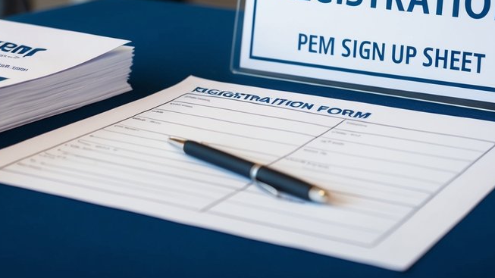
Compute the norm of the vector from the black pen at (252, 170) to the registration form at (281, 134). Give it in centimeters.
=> About 8.0 cm apart.
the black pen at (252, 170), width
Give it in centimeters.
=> roughly 1.0 cm
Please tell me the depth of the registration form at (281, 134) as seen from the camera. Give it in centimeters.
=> I'd say 87.2 cm.
